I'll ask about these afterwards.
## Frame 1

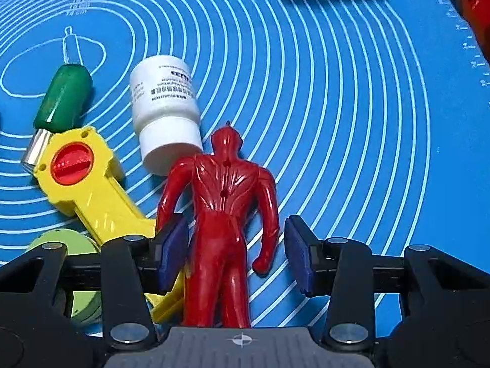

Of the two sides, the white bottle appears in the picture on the left.
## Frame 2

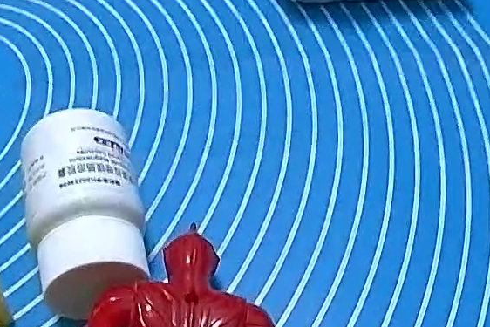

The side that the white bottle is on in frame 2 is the left.
